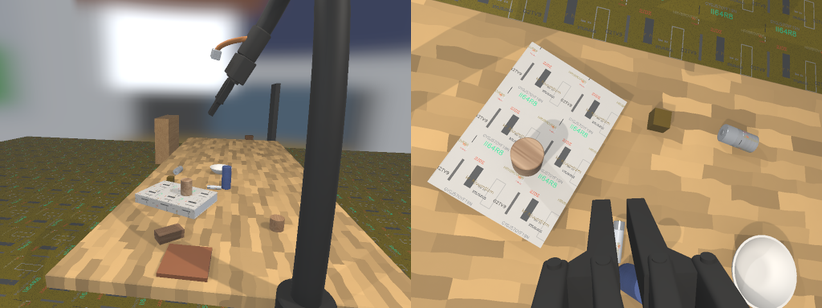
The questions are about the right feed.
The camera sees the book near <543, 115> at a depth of 15.7 inches.
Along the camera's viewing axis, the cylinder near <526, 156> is 13.3 inches out.
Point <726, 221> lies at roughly 18.3 inches from the camera.
